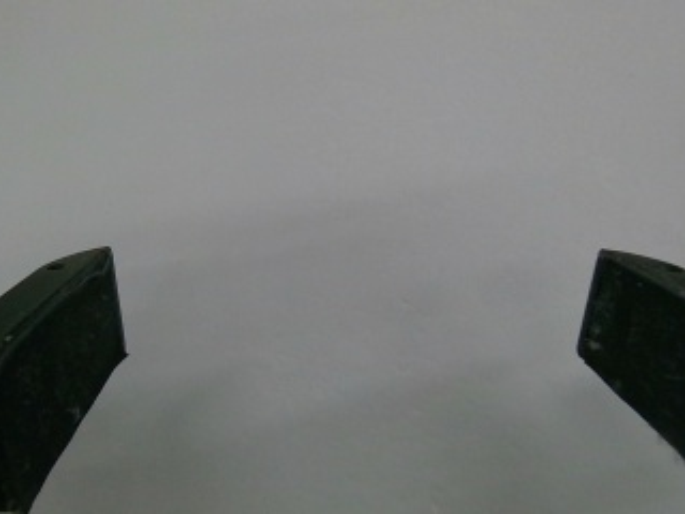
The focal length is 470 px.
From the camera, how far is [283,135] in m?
0.204

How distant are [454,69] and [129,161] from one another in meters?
0.160

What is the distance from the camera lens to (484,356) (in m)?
0.145

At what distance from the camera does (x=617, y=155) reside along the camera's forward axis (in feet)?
0.649

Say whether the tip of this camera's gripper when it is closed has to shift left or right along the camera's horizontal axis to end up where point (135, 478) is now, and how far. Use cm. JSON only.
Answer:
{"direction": "left", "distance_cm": 5.7}

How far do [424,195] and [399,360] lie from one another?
0.070m

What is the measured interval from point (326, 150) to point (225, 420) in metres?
0.117

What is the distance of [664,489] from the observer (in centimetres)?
12.4

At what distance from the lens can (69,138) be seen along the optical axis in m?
0.200

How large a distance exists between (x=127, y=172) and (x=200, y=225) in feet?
0.153

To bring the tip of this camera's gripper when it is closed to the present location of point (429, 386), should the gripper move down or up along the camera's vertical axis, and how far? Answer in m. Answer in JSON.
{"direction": "down", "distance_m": 0.036}

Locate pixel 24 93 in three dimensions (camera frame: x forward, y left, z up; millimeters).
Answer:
(217, 159, 82)

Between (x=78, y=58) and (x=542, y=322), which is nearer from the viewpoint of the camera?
(x=542, y=322)

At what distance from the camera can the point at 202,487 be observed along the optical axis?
12.2cm

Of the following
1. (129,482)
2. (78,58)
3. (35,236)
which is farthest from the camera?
(78,58)

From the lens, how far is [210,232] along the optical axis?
172 millimetres

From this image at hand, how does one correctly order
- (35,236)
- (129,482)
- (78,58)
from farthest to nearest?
(78,58)
(35,236)
(129,482)

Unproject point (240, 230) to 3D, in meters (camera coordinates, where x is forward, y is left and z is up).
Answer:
(0.173, 0.039, 0.010)

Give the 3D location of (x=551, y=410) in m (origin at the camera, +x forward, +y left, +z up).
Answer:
(0.135, -0.058, -0.043)

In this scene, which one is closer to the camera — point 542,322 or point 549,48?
point 542,322

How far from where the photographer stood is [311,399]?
0.136 meters

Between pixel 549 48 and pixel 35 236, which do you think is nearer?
pixel 35 236

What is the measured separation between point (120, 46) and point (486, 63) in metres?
0.192

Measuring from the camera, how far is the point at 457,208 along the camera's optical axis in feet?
0.592

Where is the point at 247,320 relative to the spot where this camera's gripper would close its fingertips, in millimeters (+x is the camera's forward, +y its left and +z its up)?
(40, 32, -19)

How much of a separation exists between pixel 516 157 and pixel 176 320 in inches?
5.84

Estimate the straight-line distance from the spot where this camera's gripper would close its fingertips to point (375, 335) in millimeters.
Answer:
44
